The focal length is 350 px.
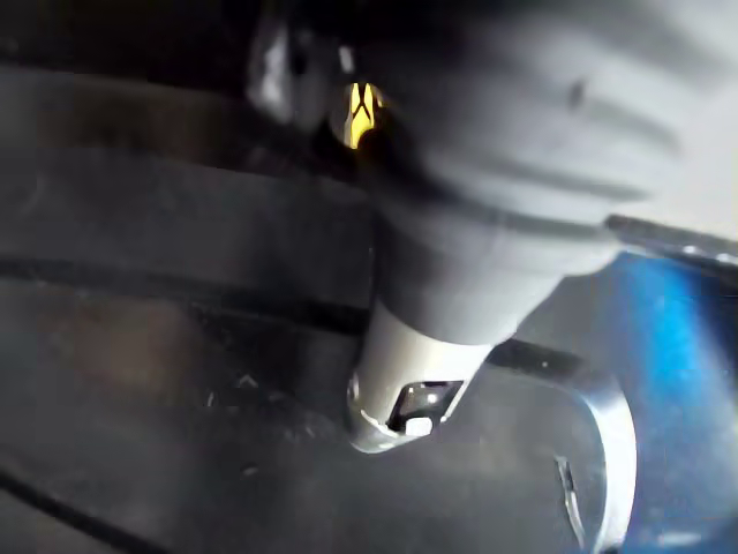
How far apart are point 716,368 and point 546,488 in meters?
0.083

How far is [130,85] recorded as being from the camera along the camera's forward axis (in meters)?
0.137

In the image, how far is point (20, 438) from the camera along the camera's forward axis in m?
0.147

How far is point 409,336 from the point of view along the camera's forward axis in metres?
0.076

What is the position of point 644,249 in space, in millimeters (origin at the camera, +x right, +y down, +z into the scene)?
(99, -14, 131)

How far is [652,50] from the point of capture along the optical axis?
0.045m

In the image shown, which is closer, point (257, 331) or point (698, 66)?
point (698, 66)

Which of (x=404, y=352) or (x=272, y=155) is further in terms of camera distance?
(x=272, y=155)

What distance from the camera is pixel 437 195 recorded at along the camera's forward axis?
6.1 cm

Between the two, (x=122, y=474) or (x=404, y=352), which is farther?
(x=122, y=474)

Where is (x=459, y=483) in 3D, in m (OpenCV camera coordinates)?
(0.033, 0.079, 0.142)

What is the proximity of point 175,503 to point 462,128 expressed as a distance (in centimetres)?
18.2

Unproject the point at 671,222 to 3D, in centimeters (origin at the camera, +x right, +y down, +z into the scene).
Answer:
(10.6, -2.4, 12.7)

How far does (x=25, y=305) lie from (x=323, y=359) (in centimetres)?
12.0

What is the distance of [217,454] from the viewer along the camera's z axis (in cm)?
14.7

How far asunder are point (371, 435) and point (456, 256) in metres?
0.057

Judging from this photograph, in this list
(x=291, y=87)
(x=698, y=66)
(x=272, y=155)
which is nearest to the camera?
(x=698, y=66)

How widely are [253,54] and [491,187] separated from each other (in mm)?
49

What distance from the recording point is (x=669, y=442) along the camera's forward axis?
0.138m

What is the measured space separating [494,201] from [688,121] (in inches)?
1.16

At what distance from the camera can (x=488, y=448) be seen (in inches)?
5.47

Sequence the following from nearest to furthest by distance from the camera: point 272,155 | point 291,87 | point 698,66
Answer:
point 698,66
point 291,87
point 272,155

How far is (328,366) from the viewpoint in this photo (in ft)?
0.445
